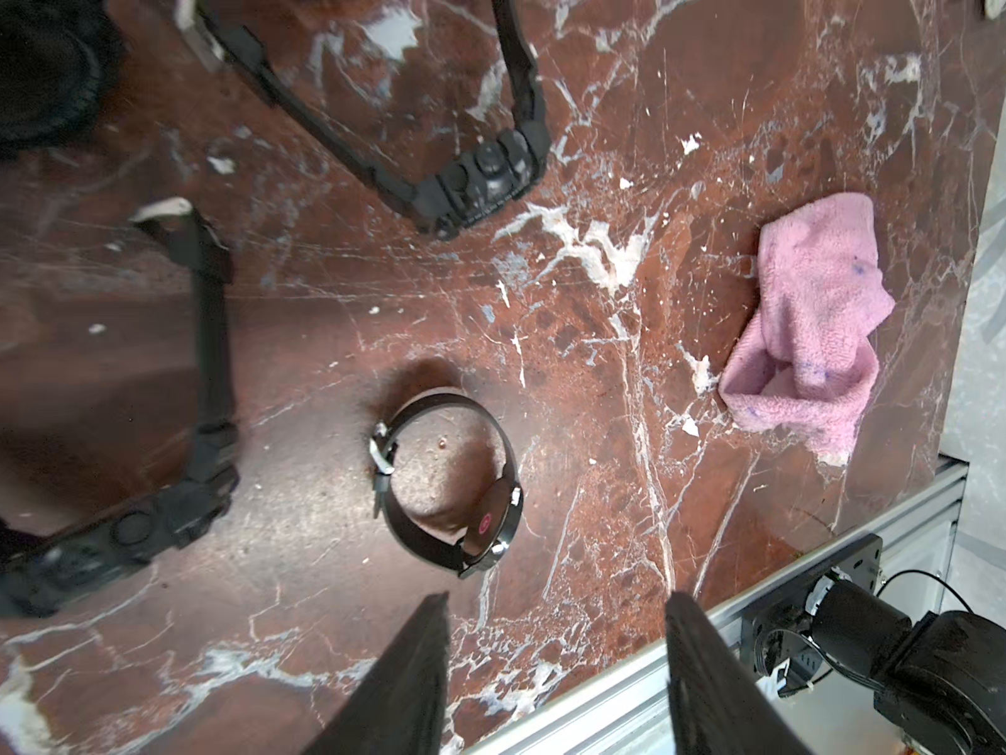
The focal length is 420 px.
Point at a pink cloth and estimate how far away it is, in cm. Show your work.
Position in the image: (802, 368)
Edges: (785, 425), (850, 193)
Apparent size = sqrt((850 - 785)^2 + (425 - 193)^2) = 241 px
Actual size ≈ 16.6 cm
Distance = focal length * actual size / apparent size = 420 * 16.6 / 241 = 28.9 cm
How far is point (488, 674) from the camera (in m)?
0.241
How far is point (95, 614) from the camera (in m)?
0.152
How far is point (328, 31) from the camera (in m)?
0.152
